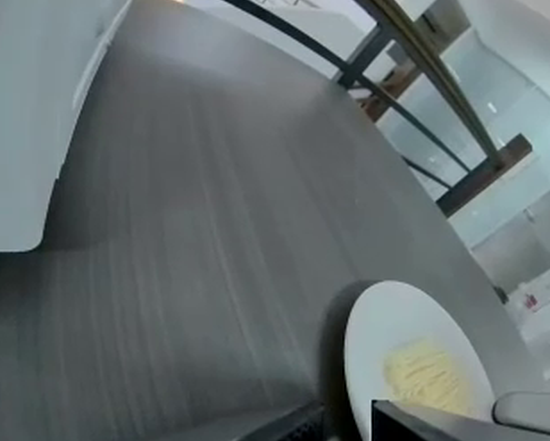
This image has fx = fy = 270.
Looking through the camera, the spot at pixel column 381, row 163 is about 42.3 cm away.
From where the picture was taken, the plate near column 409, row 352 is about 14.3 cm away.
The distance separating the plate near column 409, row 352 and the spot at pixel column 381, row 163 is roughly 34.5 cm.
